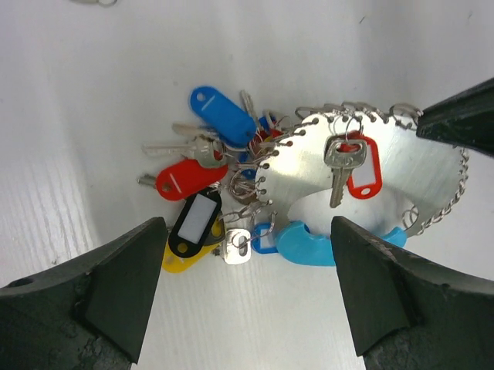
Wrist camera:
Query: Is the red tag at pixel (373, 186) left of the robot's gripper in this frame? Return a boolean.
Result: false
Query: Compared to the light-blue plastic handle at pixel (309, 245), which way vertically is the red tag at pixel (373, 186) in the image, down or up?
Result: up
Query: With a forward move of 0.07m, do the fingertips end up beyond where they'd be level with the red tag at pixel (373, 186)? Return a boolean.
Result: true
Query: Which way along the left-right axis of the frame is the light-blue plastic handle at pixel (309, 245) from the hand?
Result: right
